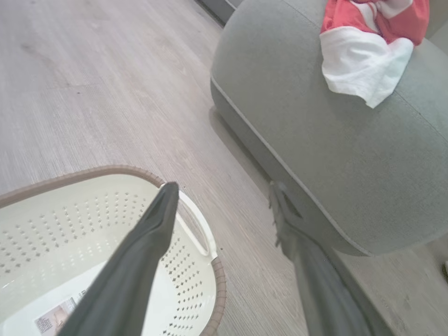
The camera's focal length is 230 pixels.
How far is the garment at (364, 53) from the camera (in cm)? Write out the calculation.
Real size ≈ 13.0 cm
Endpoints: (322, 53), (411, 53)
Size in the image = 411 − 322 = 89 px
Distance from the camera = focal length × real size / size in the image = 230 × 13.0 / 89 = 33.6 cm
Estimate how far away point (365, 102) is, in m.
0.352
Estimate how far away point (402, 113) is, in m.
0.332
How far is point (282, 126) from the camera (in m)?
0.462
